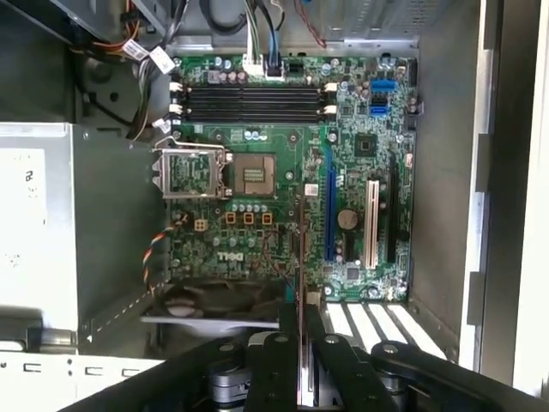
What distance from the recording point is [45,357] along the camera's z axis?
7.83 inches

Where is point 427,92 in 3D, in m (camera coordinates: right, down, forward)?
(0.140, -0.108, 0.309)

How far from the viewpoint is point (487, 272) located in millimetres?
186

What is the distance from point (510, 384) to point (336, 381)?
161 mm

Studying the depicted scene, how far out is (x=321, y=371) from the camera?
104mm

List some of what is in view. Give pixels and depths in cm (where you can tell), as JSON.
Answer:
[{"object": "ram", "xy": [300, 249]}, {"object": "green motherboard", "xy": [258, 233], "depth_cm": 34.9}]

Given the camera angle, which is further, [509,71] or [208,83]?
[208,83]

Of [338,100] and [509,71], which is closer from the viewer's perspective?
[509,71]

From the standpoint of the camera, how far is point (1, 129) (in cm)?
20.7

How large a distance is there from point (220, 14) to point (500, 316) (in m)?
0.355

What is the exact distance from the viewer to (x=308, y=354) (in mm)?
124

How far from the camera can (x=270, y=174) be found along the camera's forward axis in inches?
13.43

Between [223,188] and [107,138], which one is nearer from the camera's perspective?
[107,138]

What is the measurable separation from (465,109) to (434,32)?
10.0cm

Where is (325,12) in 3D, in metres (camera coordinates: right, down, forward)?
(0.044, -0.171, 0.292)

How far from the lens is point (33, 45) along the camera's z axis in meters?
0.307

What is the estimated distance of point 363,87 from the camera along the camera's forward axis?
1.075ft

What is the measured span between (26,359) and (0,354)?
1.6 cm
